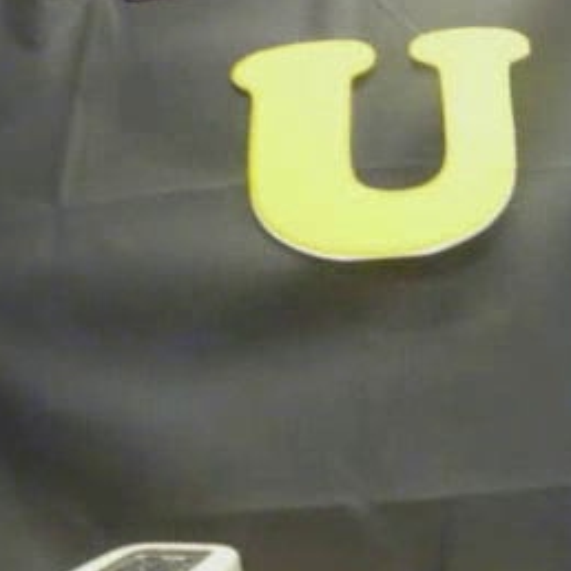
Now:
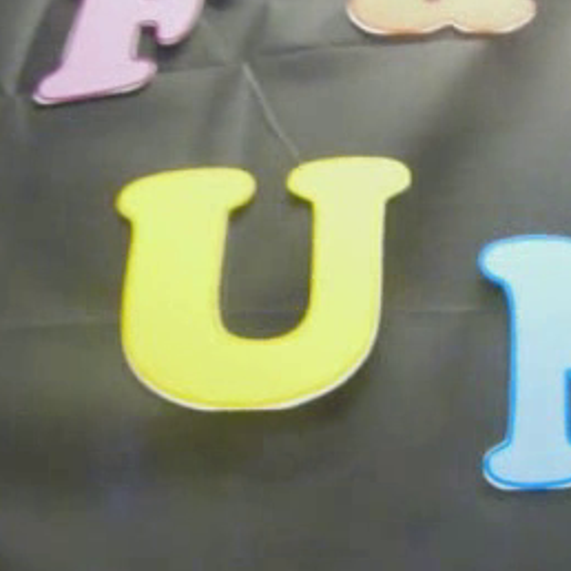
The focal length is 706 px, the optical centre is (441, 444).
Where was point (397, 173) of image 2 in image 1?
[516, 42]
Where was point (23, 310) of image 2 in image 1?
[138, 183]
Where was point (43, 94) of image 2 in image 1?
out of view
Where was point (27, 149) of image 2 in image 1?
[122, 38]
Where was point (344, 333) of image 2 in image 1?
[482, 180]
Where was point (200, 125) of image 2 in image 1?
[306, 6]
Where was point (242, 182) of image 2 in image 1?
[362, 52]
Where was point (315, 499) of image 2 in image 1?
[463, 346]
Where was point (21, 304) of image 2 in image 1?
[135, 177]
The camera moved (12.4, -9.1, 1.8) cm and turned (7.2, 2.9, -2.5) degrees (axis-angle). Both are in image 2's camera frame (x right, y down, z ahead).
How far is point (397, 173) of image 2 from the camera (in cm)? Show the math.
Same point in image 1: (516, 42)
Lens distortion: too large to triangulate
Depth by eye ~ 79.4 cm
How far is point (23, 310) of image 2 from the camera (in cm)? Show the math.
Same point in image 1: (138, 183)
Lens distortion: too large to triangulate
Depth by eye ~ 74.2 cm
